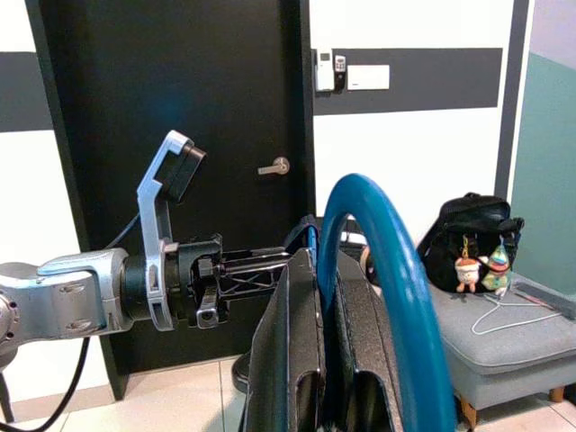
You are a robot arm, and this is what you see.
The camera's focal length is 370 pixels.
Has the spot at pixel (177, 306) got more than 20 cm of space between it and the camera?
Yes
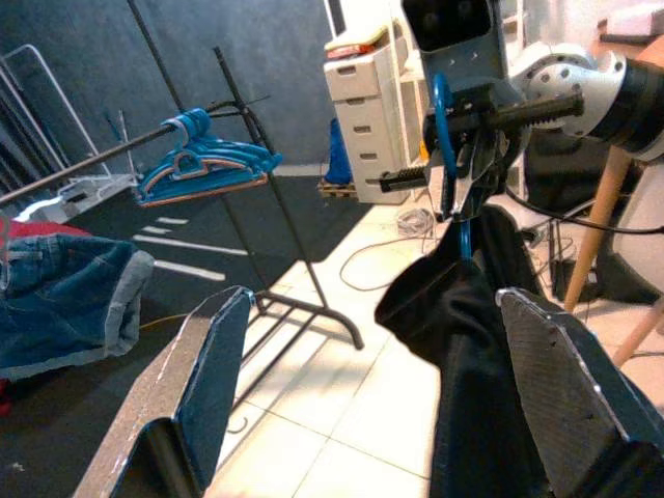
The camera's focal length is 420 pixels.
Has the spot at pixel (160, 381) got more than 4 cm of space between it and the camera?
Yes
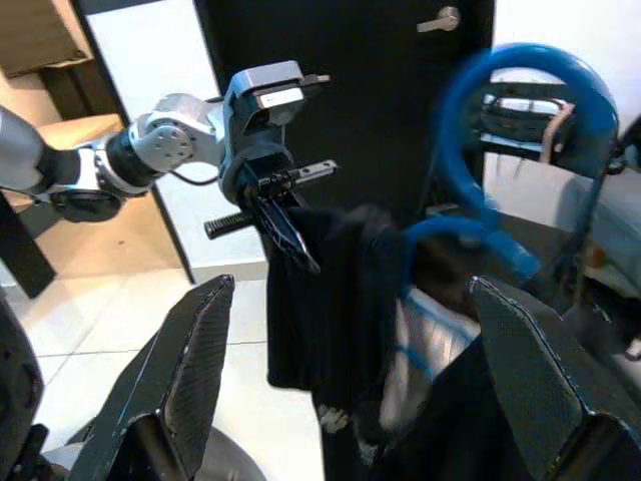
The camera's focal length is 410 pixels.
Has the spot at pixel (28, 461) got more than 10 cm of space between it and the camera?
Yes
